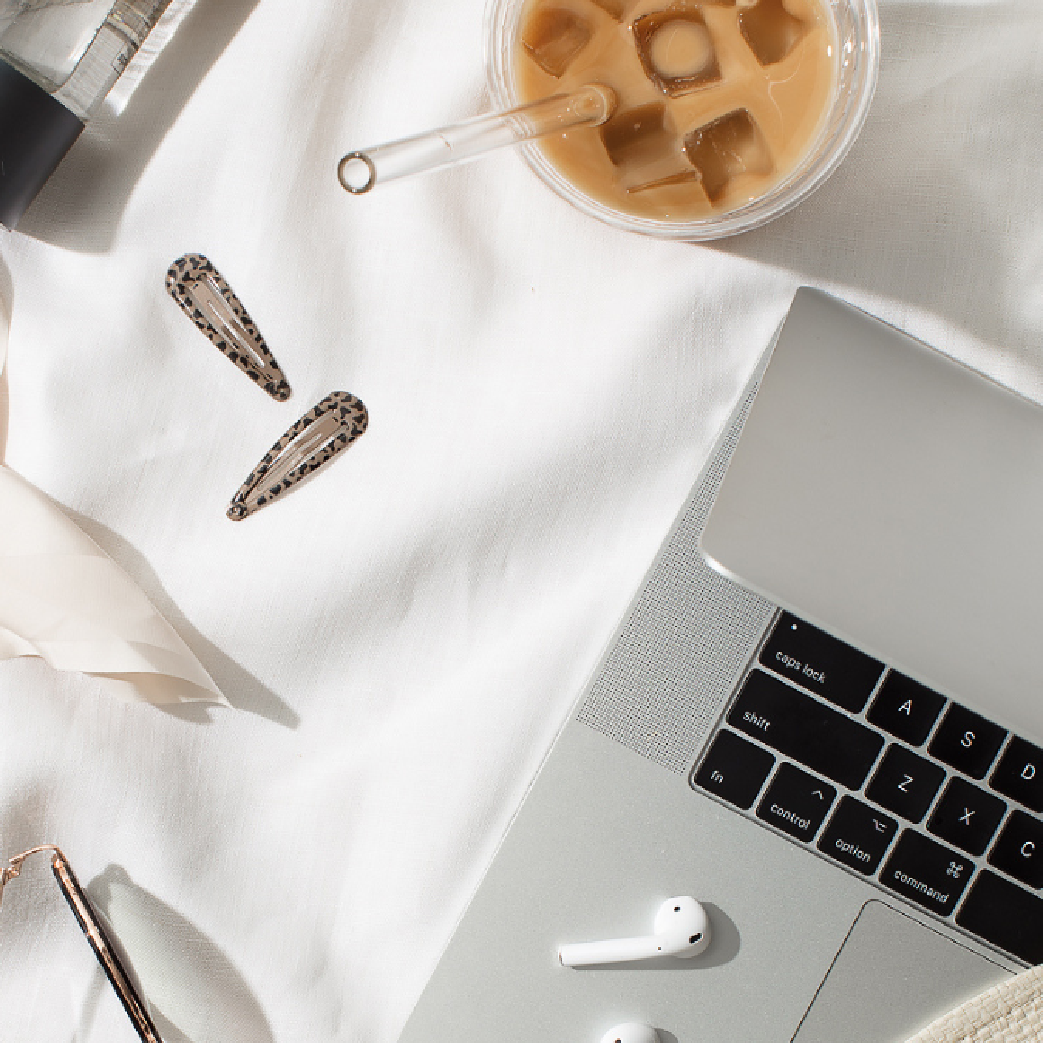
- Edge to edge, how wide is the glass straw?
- 0.9 cm
